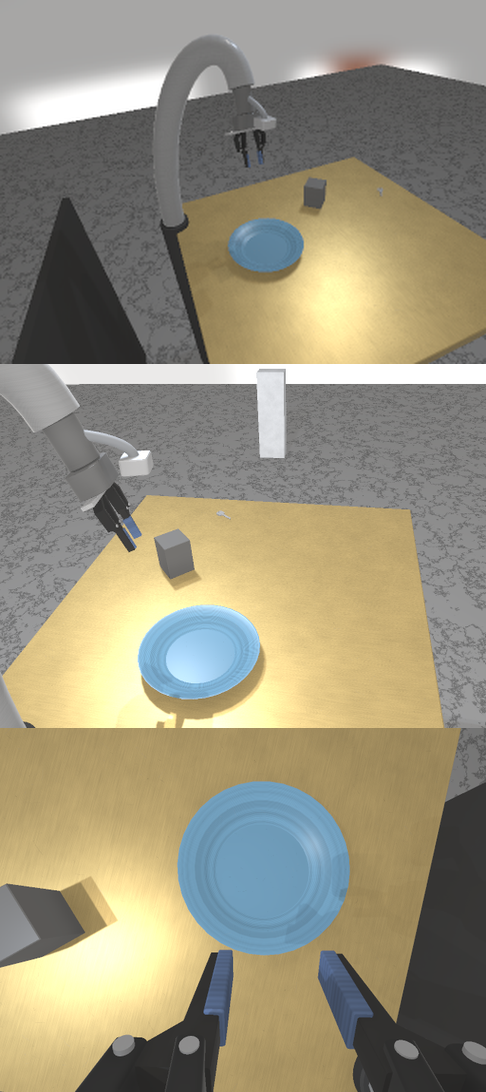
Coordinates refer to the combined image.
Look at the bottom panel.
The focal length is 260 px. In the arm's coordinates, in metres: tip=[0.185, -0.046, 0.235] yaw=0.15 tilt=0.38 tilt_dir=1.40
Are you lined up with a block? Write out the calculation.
Block: pixel (33, 923)
Going straight down, the gripper lands at: (237, 930)
Offset right in the picture: about -0.192 m
Offset up in the picture: about 0.011 m
Picture right, in the arm's axes = (cos(yaw), sin(yaw)) = (cos(0.15), sin(0.15)) = (0.989, 0.149)
Picture up, in the arm's axes = (-sin(yaw), cos(yaw)) = (-0.149, 0.989)
Move = offset right * picture right + offset up * picture up = -0.192 * (0.989, 0.149) + 0.011 * (-0.149, 0.989) = (-0.192, -0.018) m
Goal = tip + move = (0.185, -0.046) + (-0.192, -0.018) = (-0.007, -0.064) m
Length of the move = sqrt((-0.192)^2 + (-0.018)^2) = 0.193 m
Lined up (within 0.02 m)? 0.193 >= 0.02, so no
